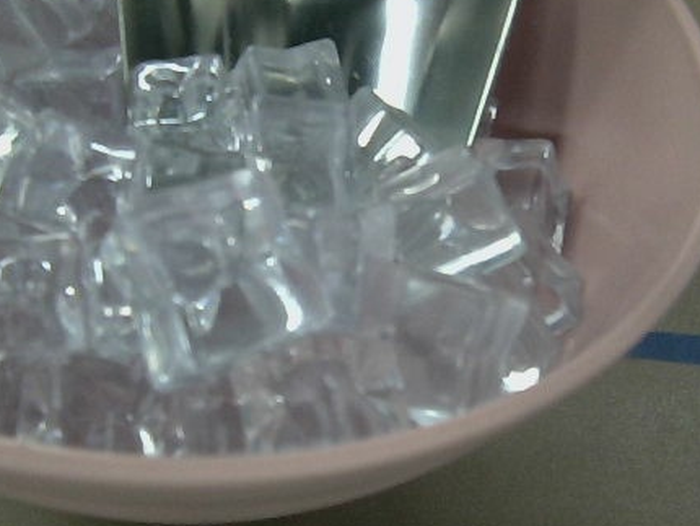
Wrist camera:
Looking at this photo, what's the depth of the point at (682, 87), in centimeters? 15.9 centimeters, roughly.
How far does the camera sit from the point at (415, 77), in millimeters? 202 millimeters.
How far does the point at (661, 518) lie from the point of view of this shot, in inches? 8.1 inches, roughly.
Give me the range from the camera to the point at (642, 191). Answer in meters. It's 0.164 meters away.
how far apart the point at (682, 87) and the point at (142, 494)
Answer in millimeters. It's about 133 millimeters.
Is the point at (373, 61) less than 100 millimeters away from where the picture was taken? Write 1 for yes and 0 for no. 0
